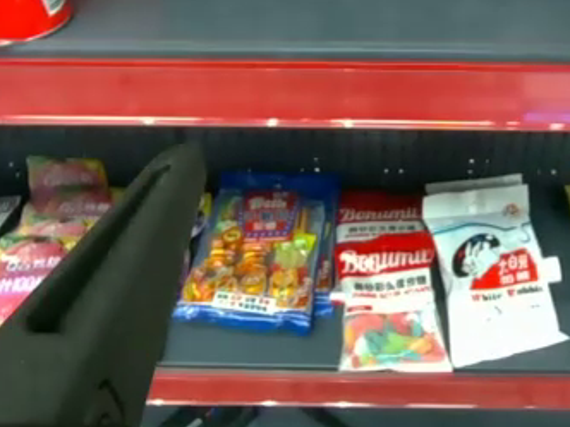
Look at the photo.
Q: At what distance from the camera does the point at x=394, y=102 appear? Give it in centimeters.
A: I'd estimate 33.2 centimeters.
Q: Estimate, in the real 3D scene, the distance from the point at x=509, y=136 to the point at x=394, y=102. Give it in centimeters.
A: It's about 46.6 centimeters.
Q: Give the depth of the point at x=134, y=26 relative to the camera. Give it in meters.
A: It's about 0.378 meters away.
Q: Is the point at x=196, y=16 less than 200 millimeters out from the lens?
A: No.
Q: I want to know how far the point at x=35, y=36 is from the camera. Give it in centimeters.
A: The depth is 37.8 centimeters.
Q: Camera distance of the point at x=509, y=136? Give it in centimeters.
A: Roughly 72.9 centimeters.
